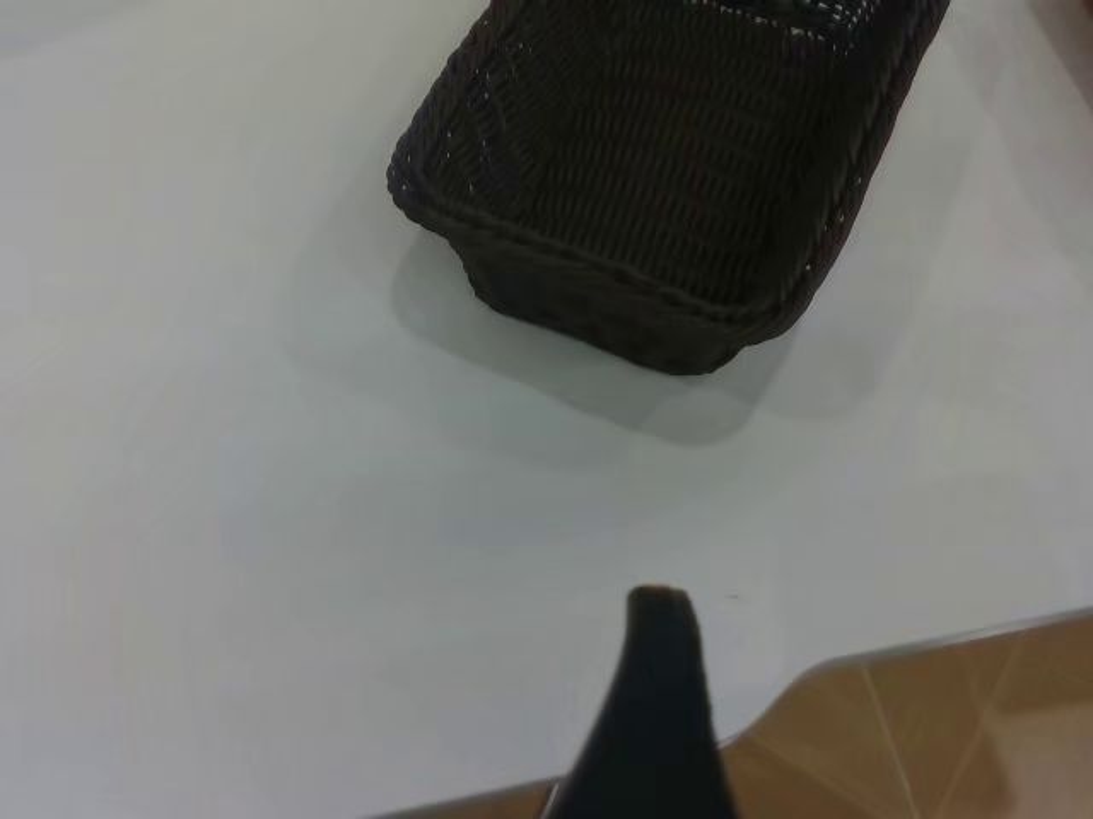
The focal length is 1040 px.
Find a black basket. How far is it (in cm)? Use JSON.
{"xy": [668, 169], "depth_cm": 58.9}
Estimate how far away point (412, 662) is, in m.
0.473
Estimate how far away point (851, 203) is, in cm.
45.5
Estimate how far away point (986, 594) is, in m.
0.486
